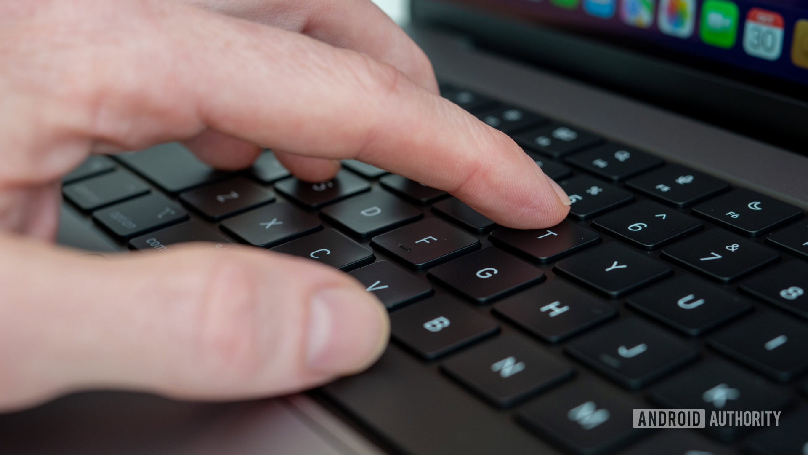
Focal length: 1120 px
Tell me how far into the scene the black keyboard key at (720, 394) sits, measured from the camera. [metres] Digits only. Answer: 0.172
